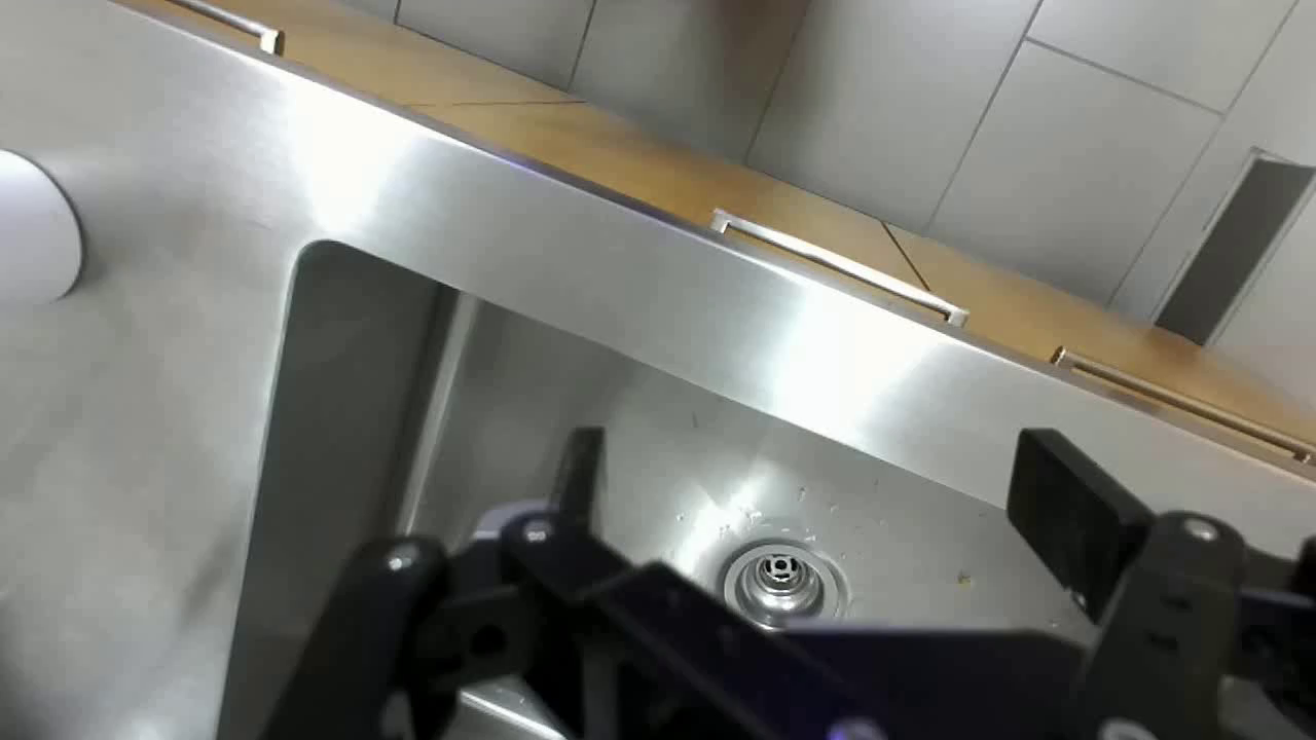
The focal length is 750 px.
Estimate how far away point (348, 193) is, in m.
0.412
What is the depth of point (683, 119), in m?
0.902
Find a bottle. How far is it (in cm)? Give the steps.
Pixel: (31, 231)
Edges: (43, 169), (43, 302)
Size in pixels = 302 - 169 = 133 px
True size ≈ 7.6 cm
Depth = focal length * true size / size in pixels = 750 * 7.6 / 133 = 42.9 cm
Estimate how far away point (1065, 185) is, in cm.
86.2
